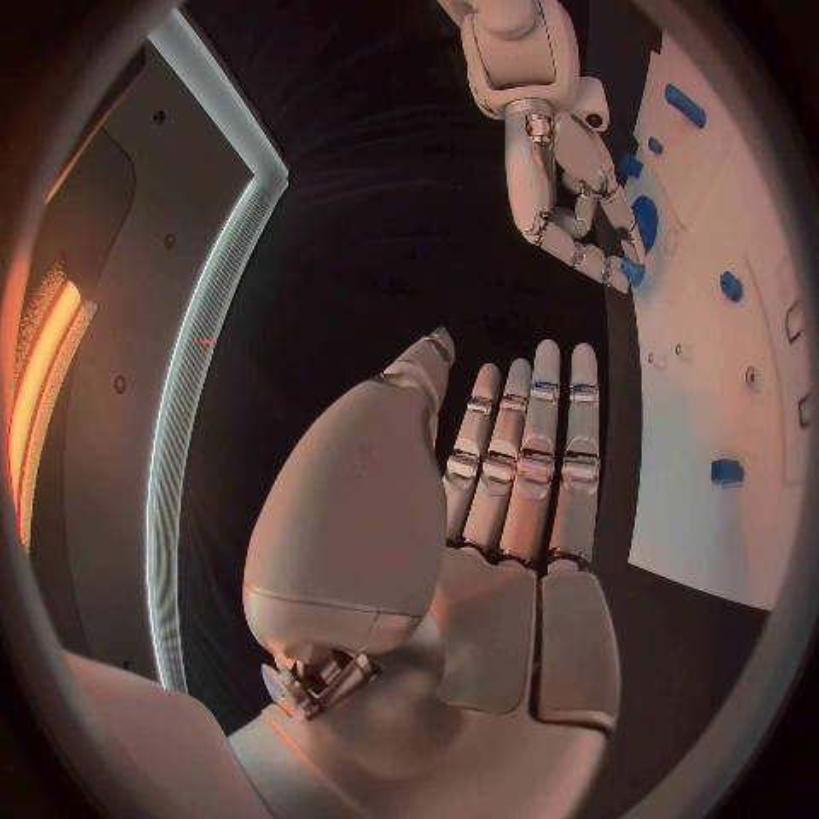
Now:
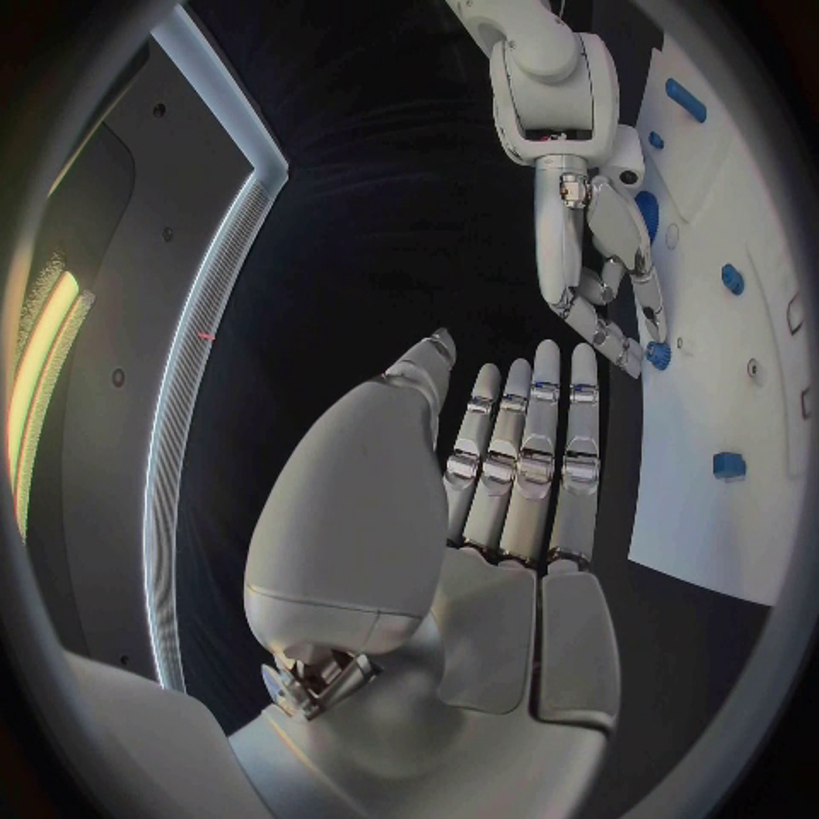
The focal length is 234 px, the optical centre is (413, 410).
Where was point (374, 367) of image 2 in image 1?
[373, 368]
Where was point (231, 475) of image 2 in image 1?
[233, 480]
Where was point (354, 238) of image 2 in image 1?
[353, 244]
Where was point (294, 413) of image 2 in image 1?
[295, 419]
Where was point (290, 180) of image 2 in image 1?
[290, 186]
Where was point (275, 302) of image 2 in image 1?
[276, 309]
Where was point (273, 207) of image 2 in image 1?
[274, 213]
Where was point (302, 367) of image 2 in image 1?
[304, 373]
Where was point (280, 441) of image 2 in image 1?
[282, 446]
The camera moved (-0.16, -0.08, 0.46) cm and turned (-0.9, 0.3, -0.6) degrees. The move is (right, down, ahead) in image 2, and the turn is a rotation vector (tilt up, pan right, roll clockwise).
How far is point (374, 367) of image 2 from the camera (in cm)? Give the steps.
In image 1: (373, 368)
Lens distortion: small
Without the rotation = (373, 368) rotated by (0.9, -0.3, 0.6) degrees = (372, 364)
Shift in y = 364 − 367 = -3 px, too small to triangulate
Depth by eye ≈ 69.7 cm
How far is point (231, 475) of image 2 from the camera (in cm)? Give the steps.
In image 1: (233, 480)
Lens distortion: too large to triangulate
Depth by eye ≈ 78.1 cm
